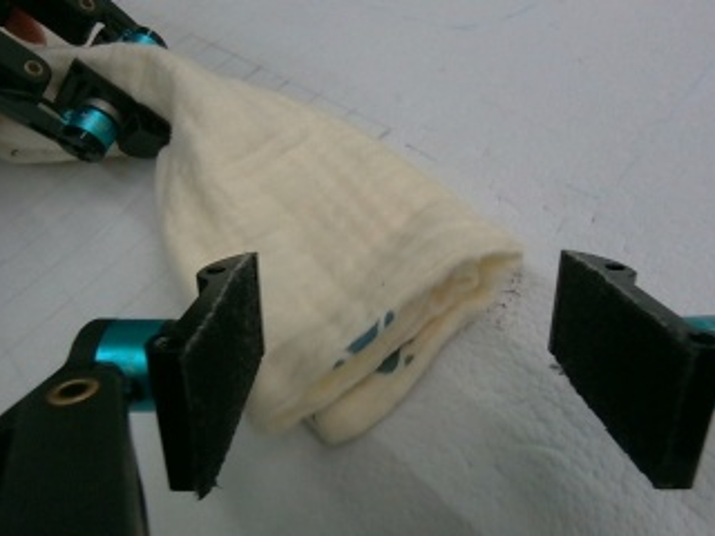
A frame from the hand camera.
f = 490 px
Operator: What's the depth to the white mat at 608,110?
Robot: 162 millimeters
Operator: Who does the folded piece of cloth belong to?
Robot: I can't tell from the photo who owns it.
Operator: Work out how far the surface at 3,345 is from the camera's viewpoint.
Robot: 157 millimeters
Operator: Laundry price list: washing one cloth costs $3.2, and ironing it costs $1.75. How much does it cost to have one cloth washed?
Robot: Washing one cloth costs $3.2.
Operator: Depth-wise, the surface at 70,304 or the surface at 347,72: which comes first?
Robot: The surface at 70,304
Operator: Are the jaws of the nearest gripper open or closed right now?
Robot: They are open.
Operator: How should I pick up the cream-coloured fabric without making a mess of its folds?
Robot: Pinch its folded layers together gently and lift slowly so they don't slip apart.
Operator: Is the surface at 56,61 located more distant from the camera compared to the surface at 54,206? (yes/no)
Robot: No
